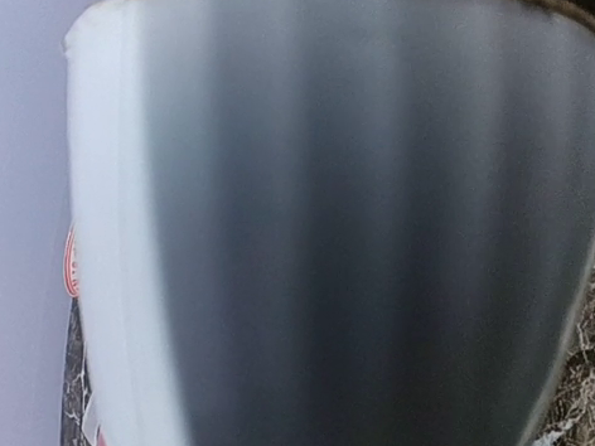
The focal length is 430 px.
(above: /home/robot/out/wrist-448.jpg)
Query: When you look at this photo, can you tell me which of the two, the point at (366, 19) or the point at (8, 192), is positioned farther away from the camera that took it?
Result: The point at (8, 192)
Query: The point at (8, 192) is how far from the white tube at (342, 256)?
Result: 0.662 m
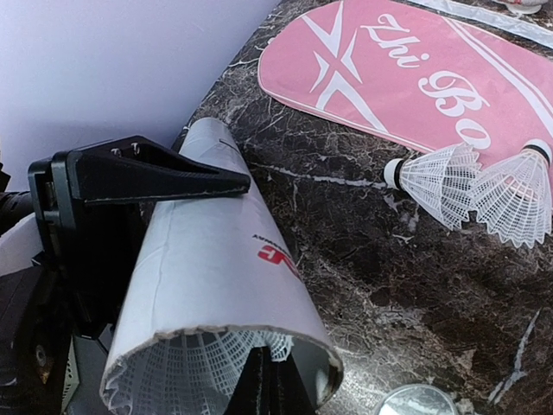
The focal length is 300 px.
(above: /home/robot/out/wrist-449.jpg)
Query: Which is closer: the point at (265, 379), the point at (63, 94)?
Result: The point at (265, 379)
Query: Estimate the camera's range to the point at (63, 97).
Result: 0.436 m
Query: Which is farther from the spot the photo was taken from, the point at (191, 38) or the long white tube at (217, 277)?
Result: The point at (191, 38)
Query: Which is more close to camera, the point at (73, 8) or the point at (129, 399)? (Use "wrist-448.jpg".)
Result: The point at (129, 399)
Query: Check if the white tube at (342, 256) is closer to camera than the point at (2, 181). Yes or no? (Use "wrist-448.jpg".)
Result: Yes
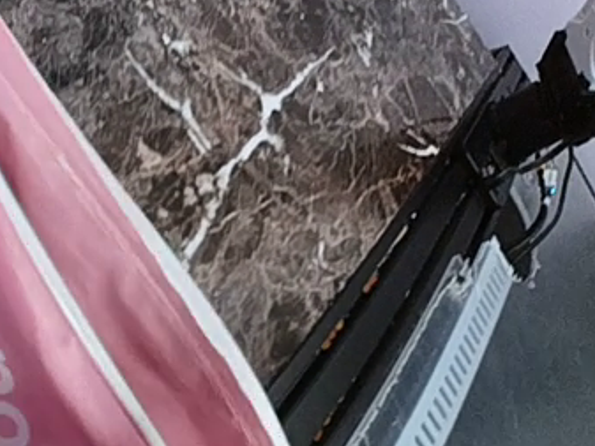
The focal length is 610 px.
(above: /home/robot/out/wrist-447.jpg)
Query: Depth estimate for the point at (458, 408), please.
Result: 0.394 m
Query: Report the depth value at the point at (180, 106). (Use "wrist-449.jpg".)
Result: 0.587 m
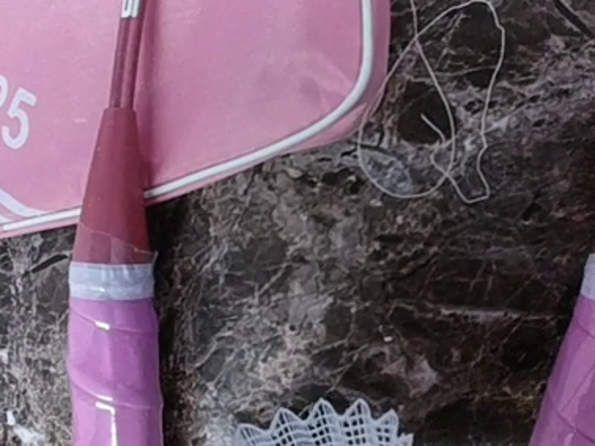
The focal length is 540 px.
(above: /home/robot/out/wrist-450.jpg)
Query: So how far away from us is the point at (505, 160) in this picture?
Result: 0.129 m
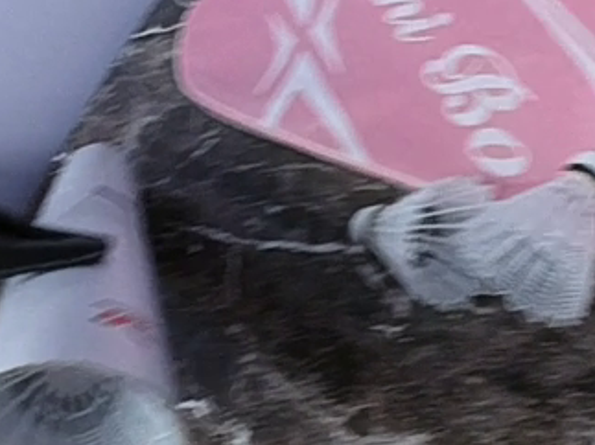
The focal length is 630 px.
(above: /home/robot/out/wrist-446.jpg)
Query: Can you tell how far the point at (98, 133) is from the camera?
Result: 0.625 m
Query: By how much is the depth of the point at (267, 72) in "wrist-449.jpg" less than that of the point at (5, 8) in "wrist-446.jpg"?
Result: 0.195 m
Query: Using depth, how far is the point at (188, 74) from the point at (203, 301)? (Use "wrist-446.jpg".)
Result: 0.214 m
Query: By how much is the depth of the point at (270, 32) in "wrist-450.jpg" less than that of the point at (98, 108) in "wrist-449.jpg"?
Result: 0.358 m
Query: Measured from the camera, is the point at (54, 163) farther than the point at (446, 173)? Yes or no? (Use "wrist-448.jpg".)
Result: Yes
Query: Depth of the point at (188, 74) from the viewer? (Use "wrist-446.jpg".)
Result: 0.531 m
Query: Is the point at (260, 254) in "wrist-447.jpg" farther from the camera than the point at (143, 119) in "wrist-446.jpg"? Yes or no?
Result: No
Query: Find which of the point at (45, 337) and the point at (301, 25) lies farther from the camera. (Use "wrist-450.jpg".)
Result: The point at (45, 337)
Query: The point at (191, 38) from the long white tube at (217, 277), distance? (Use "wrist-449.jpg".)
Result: 0.620 m
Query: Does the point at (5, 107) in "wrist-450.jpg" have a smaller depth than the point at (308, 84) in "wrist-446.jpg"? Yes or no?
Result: Yes
